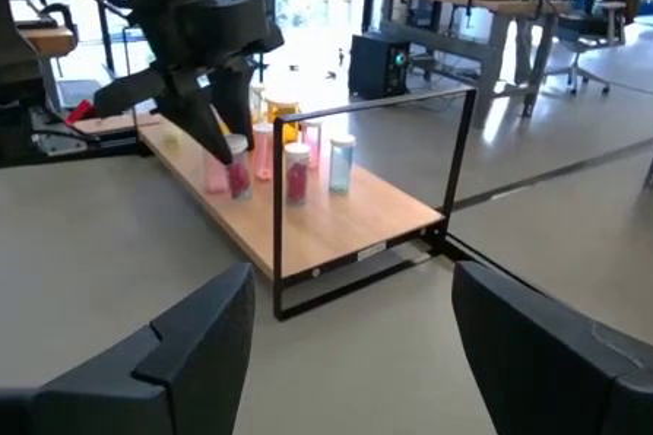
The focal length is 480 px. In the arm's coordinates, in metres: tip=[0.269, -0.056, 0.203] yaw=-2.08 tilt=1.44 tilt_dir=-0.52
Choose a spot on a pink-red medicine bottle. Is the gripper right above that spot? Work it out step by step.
Pink-red medicine bottle: at (237, 180)
Going straight down, the gripper lands: below the picture
Error right in the picture: about -0.090 m
Error up in the picture: about 0.360 m
Picture right, in the arm's axes = (cos(yaw), sin(yaw)) = (cos(-2.08), sin(-2.08)) = (-0.487, -0.873)
Picture up, in the arm's axes = (-sin(yaw), cos(yaw)) = (0.873, -0.487)
Move = error right * picture right + error up * picture up = -0.090 * (-0.487, -0.873) + 0.360 * (0.873, -0.487) = (0.358, -0.097) m
Target = tip + move = (0.269, -0.056) + (0.358, -0.097) = (0.627, -0.153) m
Distance to move = sqrt(0.358^2 + (-0.097)^2) = 0.371 m
Lined up (within 0.02 m)? 0.371 >= 0.02, so no
